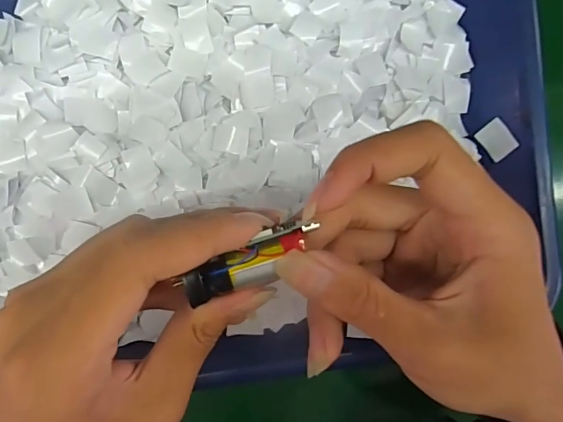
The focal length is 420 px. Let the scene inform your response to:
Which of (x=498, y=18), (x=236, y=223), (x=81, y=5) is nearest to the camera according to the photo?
(x=236, y=223)

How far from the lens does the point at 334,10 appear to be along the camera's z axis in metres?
0.238

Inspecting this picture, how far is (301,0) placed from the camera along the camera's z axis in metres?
0.241

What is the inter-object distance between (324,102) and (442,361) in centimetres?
14.7

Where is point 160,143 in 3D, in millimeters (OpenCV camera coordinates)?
(-67, -37, 229)

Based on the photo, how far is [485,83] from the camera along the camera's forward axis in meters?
0.249

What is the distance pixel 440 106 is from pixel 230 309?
0.178 meters

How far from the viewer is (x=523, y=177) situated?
24.2cm

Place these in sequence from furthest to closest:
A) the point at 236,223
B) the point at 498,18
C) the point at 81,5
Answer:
the point at 498,18
the point at 81,5
the point at 236,223

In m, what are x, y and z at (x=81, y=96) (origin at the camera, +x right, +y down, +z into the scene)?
(-0.108, -0.062, 0.224)

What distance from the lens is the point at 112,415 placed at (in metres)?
0.136

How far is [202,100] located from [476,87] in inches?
6.15

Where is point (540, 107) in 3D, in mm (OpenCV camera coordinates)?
(135, -54, 234)

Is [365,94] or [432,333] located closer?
[432,333]

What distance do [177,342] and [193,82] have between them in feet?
0.481

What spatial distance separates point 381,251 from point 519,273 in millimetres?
52

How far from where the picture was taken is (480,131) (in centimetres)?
25.2

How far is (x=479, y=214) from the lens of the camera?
0.467ft

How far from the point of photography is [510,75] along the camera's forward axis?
9.44 inches

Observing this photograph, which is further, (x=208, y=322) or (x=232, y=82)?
(x=232, y=82)

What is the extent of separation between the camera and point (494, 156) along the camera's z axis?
0.815 feet

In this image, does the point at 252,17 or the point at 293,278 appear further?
the point at 252,17

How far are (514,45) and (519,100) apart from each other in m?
0.030
